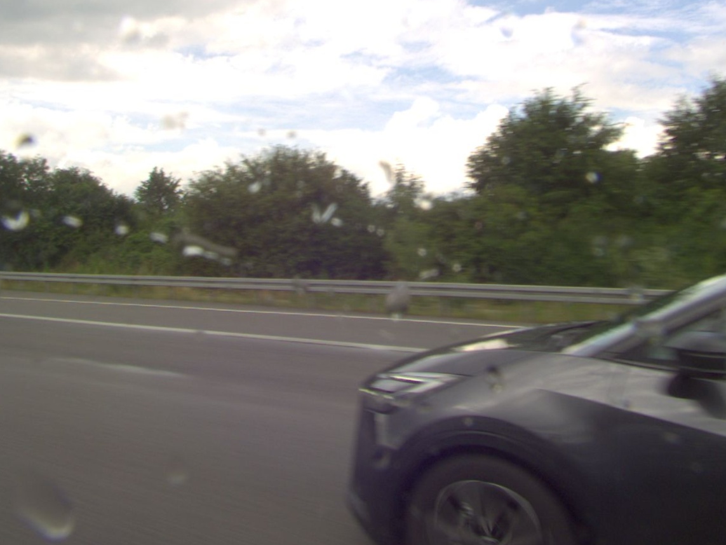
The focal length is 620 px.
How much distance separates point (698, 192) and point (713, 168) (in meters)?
2.27

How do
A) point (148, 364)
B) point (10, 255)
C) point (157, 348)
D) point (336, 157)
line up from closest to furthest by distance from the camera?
point (148, 364), point (157, 348), point (336, 157), point (10, 255)

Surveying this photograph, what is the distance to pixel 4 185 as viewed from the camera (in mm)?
45333

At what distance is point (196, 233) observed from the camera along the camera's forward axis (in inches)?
1324

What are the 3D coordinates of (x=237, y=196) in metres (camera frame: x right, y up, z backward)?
(-6.35, 3.69, -30.94)

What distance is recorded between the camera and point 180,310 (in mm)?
15913

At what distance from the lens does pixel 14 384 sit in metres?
7.01

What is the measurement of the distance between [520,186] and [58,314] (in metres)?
20.4

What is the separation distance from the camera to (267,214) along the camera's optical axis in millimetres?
33024

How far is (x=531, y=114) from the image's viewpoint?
100 ft

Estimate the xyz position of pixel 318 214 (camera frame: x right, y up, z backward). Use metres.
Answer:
(-2.23, 2.75, -30.70)

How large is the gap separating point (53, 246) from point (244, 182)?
56.1 feet

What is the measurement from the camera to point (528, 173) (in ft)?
93.2

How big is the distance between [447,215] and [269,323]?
1625cm

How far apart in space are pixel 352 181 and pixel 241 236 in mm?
8524

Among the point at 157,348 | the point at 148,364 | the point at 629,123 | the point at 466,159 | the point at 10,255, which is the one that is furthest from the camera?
the point at 10,255

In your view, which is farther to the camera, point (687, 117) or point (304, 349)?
point (687, 117)

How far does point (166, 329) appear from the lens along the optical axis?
11711 mm

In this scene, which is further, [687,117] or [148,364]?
[687,117]

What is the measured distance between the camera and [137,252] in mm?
39725

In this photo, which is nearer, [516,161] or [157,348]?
[157,348]

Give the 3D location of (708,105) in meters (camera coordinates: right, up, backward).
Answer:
(16.50, 7.70, -30.67)

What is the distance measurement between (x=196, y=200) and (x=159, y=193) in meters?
35.7
